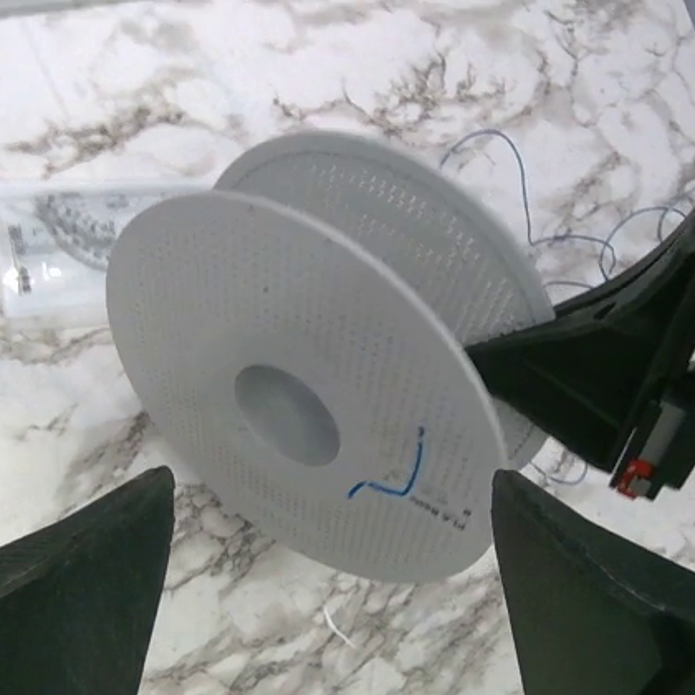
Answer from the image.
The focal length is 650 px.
- L/R of the white perforated plastic spool at column 240, row 298 w.r.t. gripper: left
- fingertip plane to the white perforated plastic spool at column 240, row 298: 0.103 m
